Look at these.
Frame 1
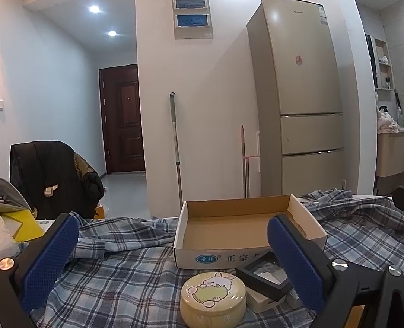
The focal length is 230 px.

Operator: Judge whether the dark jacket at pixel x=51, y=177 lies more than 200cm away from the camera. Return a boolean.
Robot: False
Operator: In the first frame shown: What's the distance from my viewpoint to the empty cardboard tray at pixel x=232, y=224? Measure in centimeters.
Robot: 46
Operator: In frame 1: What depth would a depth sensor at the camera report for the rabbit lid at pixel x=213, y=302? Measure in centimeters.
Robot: 20
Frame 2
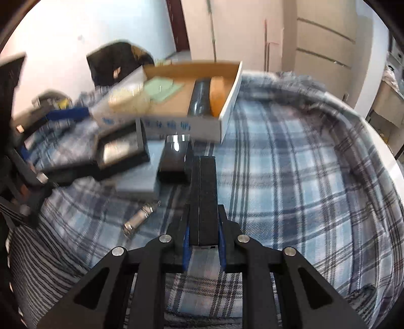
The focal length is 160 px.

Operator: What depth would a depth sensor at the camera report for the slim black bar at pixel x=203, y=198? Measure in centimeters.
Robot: 10
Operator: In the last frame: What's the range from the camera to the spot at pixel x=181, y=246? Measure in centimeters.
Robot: 7
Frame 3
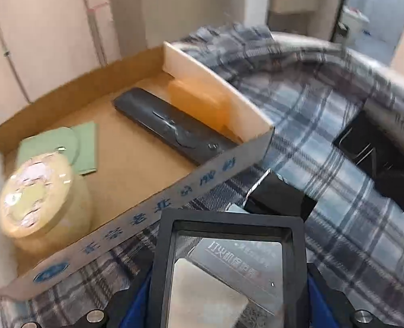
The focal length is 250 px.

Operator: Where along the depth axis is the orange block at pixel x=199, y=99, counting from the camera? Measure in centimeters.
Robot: 22
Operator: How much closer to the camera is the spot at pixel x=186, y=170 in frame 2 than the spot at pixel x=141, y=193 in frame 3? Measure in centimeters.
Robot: 5
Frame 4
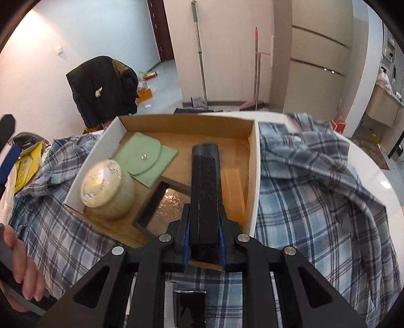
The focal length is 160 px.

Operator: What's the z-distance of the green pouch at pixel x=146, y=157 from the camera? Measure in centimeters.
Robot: 23
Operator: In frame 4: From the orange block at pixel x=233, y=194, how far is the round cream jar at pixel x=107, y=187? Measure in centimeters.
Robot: 14
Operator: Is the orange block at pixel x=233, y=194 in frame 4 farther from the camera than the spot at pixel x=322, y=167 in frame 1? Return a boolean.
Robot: False
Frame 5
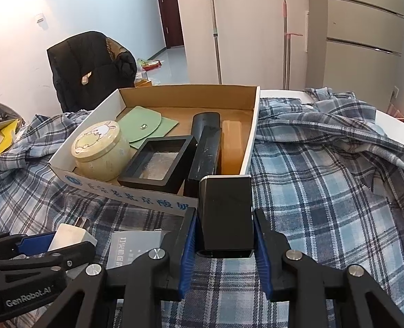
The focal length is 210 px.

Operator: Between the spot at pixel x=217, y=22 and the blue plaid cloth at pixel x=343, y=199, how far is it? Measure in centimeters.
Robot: 155
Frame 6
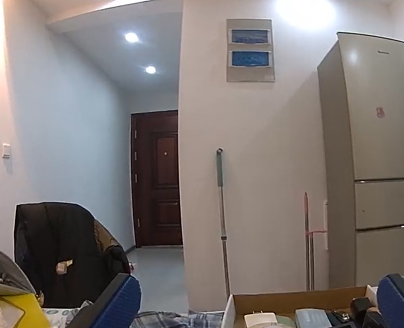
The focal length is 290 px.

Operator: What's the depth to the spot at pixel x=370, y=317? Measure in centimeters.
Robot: 28
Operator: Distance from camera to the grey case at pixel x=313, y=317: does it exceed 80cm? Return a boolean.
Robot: False
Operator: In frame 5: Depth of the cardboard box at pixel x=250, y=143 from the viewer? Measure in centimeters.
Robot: 19
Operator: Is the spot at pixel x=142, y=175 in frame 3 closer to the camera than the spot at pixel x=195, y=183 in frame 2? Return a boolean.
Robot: False
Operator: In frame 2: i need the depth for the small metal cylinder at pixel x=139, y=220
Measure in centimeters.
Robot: 14
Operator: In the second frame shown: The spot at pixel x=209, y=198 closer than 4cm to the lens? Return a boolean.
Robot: False
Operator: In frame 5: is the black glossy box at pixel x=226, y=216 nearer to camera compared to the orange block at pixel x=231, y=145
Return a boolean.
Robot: True
